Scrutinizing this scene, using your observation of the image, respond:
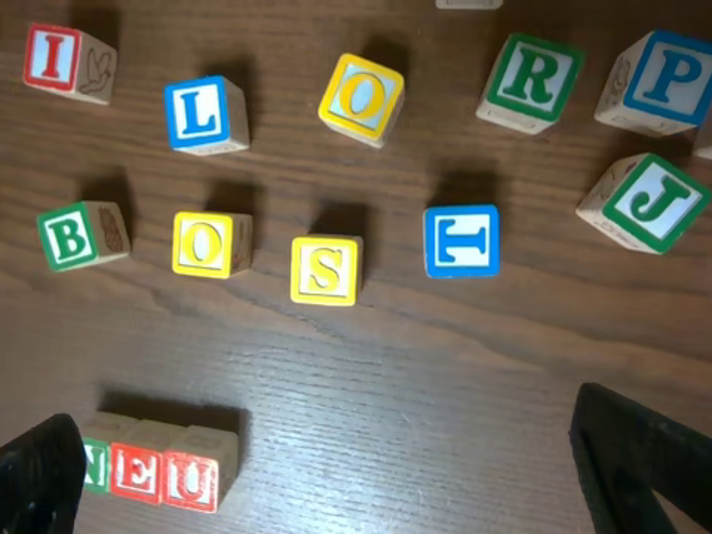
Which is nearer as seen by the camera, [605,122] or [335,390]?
[605,122]

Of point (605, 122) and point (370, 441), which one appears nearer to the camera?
point (605, 122)

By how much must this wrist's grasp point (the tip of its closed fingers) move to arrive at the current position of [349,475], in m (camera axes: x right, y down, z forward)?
(0.005, 0.078, 0.166)

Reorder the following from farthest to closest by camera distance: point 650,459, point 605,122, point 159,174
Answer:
point 159,174
point 605,122
point 650,459

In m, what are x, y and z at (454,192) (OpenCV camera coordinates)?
(0.047, -0.036, 0.238)

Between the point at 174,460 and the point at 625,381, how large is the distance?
0.738 feet

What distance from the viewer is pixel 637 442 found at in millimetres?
80

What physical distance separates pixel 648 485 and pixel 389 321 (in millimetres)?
172

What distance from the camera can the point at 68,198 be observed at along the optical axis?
26.0 centimetres

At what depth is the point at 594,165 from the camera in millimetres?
230

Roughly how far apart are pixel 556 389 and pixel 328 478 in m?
0.127

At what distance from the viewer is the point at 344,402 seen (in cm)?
25.6

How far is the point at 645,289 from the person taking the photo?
0.234 metres

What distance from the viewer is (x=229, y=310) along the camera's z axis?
0.843 ft

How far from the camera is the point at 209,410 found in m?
0.265

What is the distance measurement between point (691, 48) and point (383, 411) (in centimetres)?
20.4

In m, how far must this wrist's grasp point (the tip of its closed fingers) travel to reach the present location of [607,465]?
0.053

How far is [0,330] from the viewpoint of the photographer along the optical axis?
27.4 centimetres

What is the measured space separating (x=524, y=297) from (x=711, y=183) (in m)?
0.093

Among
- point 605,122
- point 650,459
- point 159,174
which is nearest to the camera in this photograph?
point 650,459

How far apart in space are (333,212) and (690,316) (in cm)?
17.3

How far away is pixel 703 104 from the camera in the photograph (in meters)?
0.195

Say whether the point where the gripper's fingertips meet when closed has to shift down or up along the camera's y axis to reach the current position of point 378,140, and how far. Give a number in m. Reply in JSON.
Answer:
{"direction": "up", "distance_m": 0.091}

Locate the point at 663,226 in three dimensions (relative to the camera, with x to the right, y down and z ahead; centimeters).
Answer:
(12.2, -1.6, 20.2)

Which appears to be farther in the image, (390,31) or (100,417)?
(100,417)

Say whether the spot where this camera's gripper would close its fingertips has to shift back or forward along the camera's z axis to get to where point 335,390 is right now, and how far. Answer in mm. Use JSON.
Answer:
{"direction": "forward", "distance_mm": 161}

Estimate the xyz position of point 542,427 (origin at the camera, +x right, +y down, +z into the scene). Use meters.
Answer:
(0.091, 0.080, 0.247)
